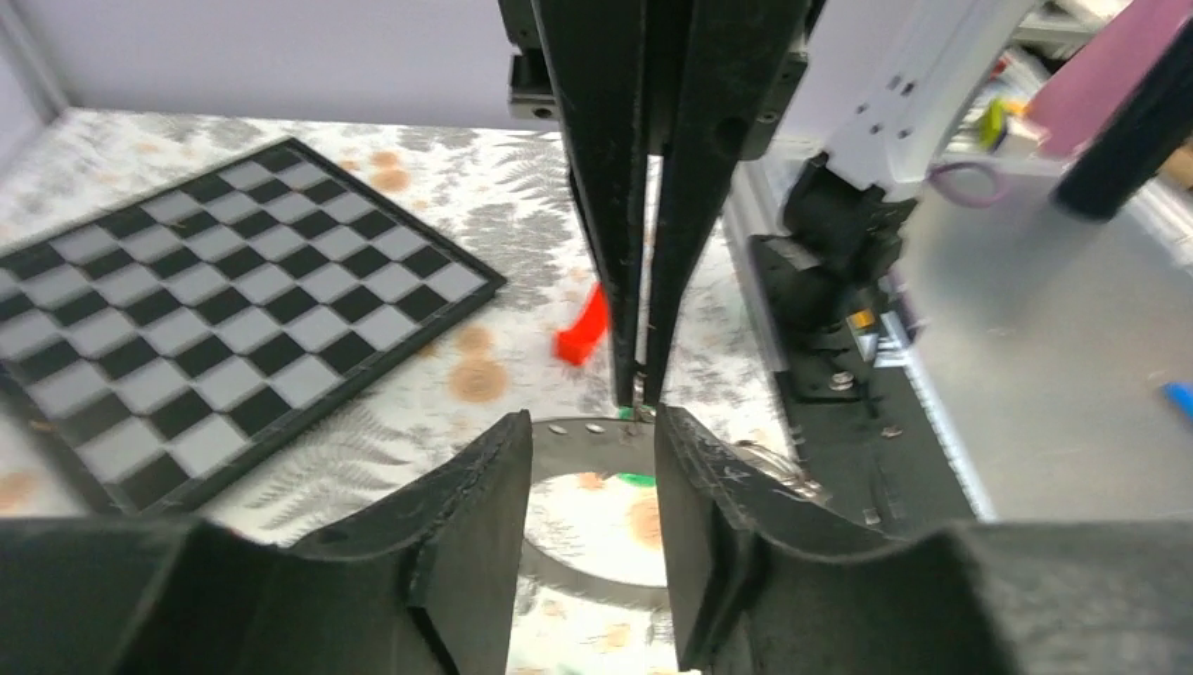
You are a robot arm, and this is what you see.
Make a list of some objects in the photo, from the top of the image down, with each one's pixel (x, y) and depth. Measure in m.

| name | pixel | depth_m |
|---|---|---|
| pink container | [1078, 101] | 0.747 |
| black cylinder | [1157, 118] | 0.607 |
| black and white checkerboard | [158, 349] | 0.435 |

